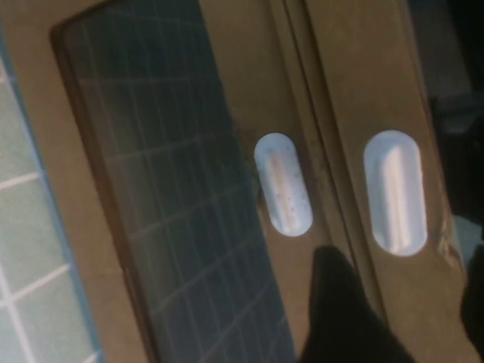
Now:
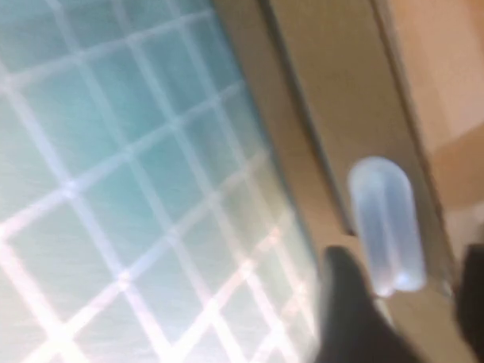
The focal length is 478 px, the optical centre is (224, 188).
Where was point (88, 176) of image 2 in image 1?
out of view
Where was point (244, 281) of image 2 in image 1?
out of view
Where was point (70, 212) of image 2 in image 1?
out of view
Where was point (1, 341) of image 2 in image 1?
out of view
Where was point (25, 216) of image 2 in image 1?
out of view
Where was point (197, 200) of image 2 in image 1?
out of view
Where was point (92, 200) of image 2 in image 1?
out of view
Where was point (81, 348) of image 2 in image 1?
out of view
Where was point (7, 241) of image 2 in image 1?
out of view
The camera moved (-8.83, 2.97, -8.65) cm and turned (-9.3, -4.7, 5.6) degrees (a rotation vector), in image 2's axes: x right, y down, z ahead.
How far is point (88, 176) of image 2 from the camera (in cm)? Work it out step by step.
In image 1: out of view, so can't triangulate
Depth by eye ≈ 22.4 cm
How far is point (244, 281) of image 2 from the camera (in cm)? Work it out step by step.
In image 1: out of view, so can't triangulate
Depth by eye ≈ 29.5 cm
